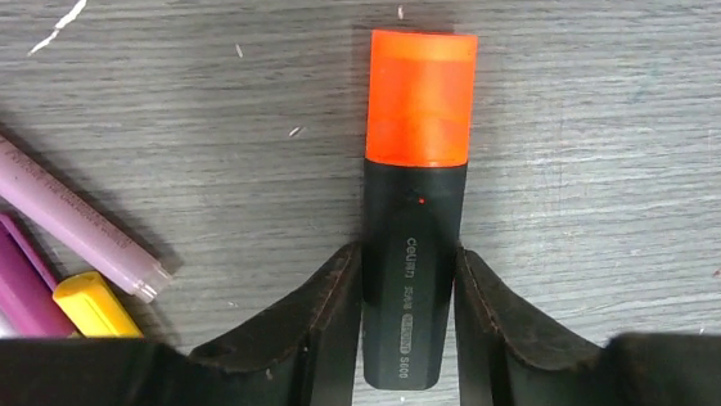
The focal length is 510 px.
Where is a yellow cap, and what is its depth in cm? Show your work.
Position in the image: (84, 296)
Opposite edges: (77, 326), (116, 299)
Apparent size = √((116 - 77)² + (326 - 299)²) = 47 px
Actual size ≈ 1.3 cm
Depth = focal length × actual size / apparent size = 510 × 1.3 / 47 = 14.1 cm
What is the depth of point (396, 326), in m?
0.14
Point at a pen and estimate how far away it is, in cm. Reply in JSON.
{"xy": [420, 89], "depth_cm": 12.1}
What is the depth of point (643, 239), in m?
0.16
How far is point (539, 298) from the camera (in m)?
0.16
